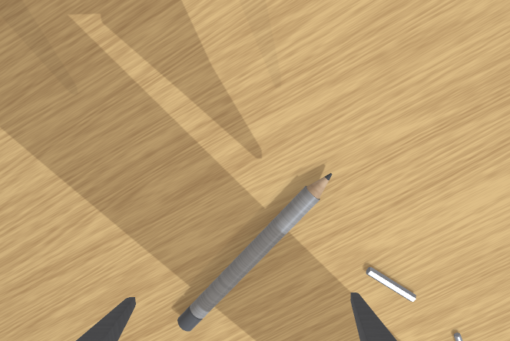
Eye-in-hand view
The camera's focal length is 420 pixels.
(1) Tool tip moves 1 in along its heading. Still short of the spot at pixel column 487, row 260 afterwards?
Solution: Yes
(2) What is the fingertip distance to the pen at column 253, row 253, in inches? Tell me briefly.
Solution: approx 2.2 in
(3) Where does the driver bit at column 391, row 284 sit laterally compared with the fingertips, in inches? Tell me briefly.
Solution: Just about 3.1 in right.
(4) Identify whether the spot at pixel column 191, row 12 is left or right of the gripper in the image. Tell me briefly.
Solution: Left, I think.
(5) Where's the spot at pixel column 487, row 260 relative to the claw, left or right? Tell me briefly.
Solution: Right, judging by the image.
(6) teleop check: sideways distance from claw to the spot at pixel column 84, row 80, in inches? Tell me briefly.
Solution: My estimate is 3.3 in left.
